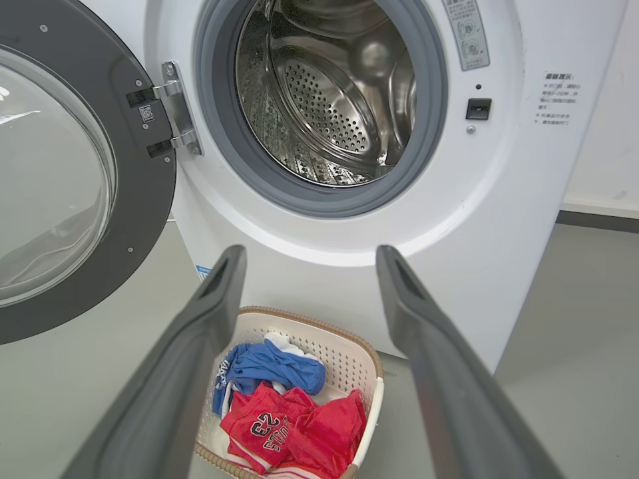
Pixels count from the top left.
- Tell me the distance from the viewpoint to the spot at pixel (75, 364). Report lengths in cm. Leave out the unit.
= 71.0
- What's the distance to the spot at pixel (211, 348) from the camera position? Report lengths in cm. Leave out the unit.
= 8.0
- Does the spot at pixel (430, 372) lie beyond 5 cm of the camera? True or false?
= True.
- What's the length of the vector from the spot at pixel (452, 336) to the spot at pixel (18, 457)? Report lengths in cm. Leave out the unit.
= 83.8
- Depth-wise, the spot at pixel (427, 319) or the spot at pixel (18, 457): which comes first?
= spot at pixel (427, 319)
